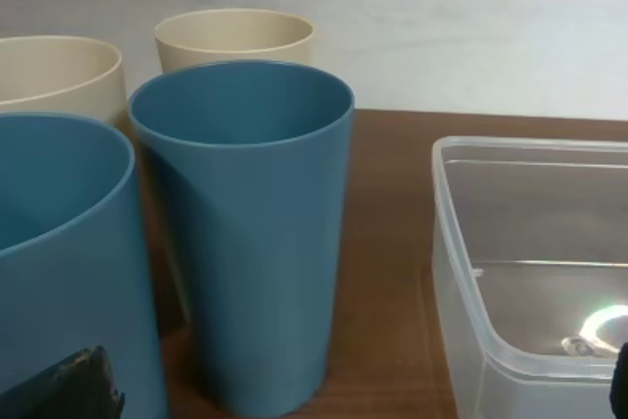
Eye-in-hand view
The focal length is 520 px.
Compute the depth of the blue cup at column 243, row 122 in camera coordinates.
259 mm.
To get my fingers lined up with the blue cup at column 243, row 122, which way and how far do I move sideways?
Left: 63 mm.
